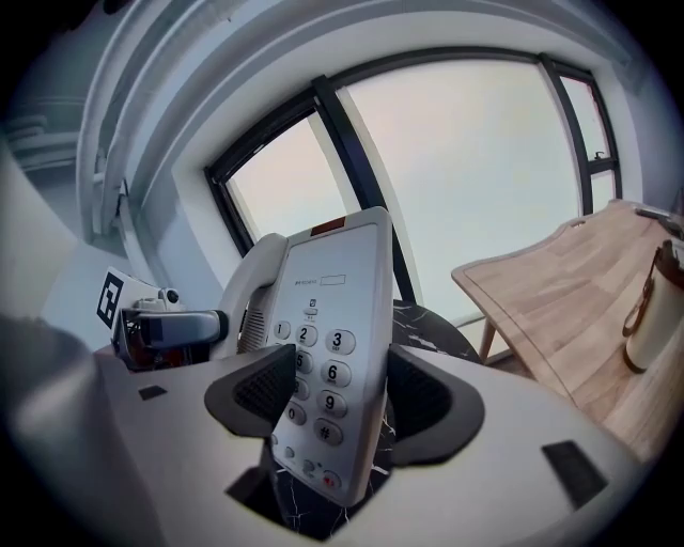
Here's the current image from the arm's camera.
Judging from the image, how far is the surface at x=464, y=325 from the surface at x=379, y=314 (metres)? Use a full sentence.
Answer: A straight line from the surface at x=464, y=325 to the surface at x=379, y=314 would be 1.276 m long.
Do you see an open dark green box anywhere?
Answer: No.
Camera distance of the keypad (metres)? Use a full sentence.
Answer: The distance from the camera to the keypad is 0.086 m.
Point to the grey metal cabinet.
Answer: I don't see any grey metal cabinet in this image.
